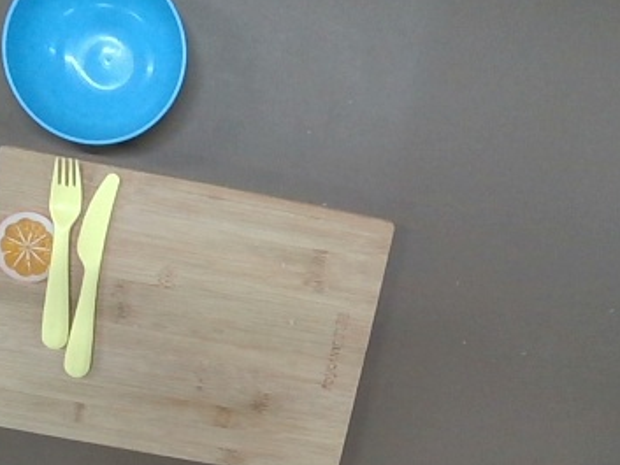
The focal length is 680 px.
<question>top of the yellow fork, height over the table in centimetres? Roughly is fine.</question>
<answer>2cm.</answer>
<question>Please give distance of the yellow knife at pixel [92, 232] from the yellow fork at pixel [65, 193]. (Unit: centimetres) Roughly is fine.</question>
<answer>4cm.</answer>
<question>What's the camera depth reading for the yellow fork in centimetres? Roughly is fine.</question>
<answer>55cm.</answer>
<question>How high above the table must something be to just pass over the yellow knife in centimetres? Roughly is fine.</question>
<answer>2cm.</answer>
